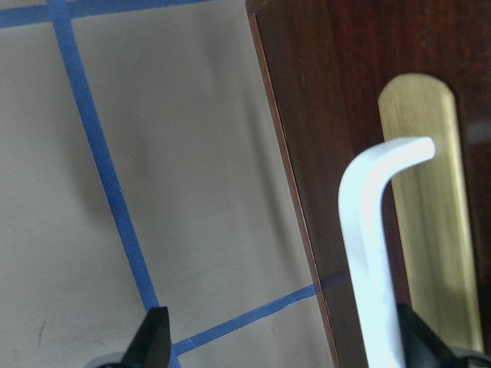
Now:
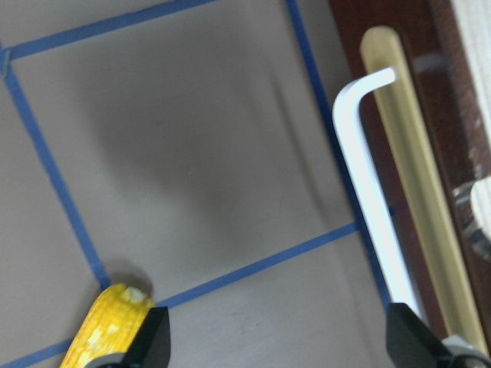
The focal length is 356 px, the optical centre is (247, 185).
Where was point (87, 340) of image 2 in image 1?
out of view
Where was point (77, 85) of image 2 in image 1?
out of view
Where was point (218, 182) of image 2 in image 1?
out of view
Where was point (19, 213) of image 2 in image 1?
out of view
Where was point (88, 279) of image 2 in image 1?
out of view
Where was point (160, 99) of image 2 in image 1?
out of view
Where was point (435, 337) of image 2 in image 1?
on the gripper
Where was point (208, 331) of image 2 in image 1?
out of view
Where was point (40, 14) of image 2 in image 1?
out of view
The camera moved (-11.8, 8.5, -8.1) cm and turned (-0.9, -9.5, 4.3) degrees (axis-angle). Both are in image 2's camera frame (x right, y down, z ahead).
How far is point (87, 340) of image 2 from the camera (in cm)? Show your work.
In image 1: out of view, so can't triangulate
Estimated depth ~ 26.7 cm
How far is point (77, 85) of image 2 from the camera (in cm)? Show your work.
In image 1: out of view, so can't triangulate
Estimated depth ~ 28.7 cm
